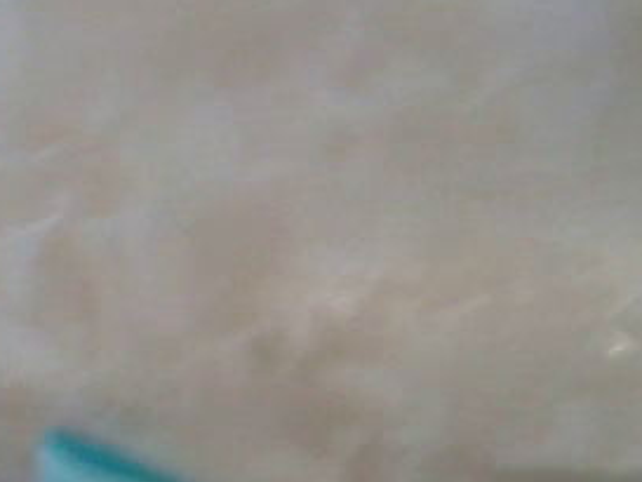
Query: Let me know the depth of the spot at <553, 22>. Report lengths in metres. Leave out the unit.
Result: 0.111
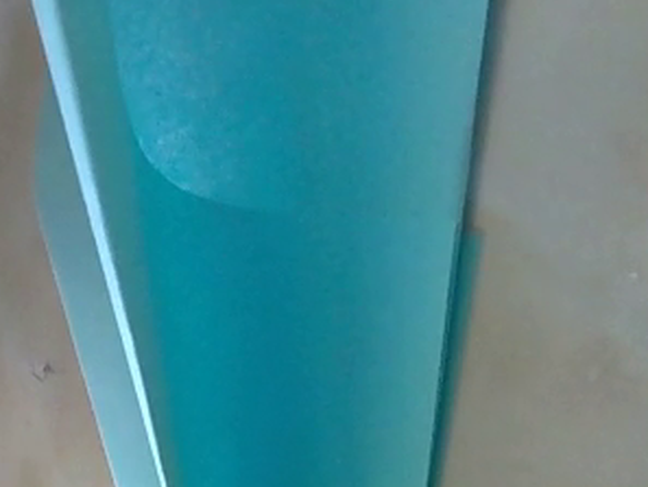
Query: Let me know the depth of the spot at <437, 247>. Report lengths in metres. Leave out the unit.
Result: 0.090
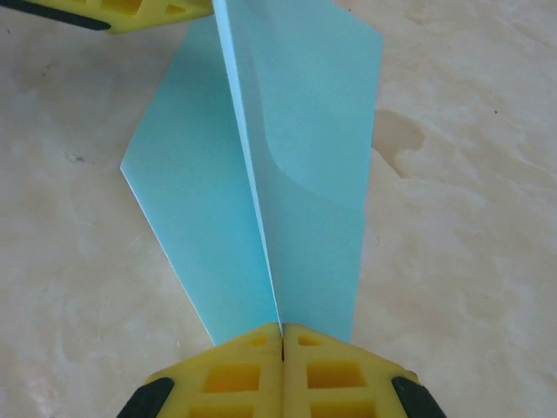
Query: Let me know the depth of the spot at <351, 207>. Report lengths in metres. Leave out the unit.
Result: 0.131
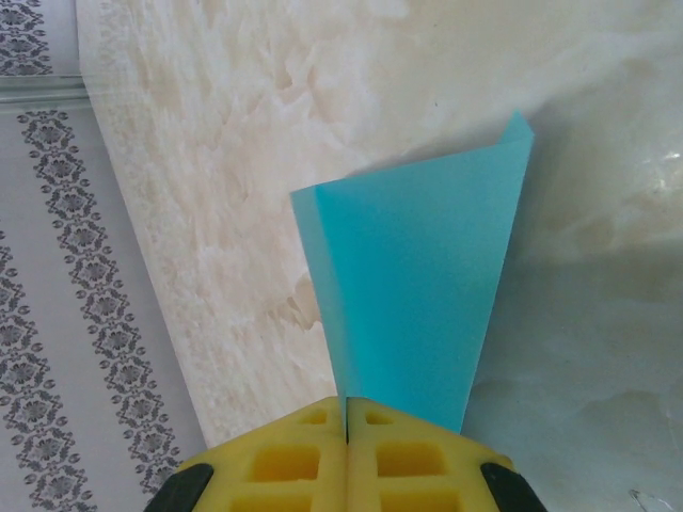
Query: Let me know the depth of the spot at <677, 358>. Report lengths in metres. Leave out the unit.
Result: 0.086
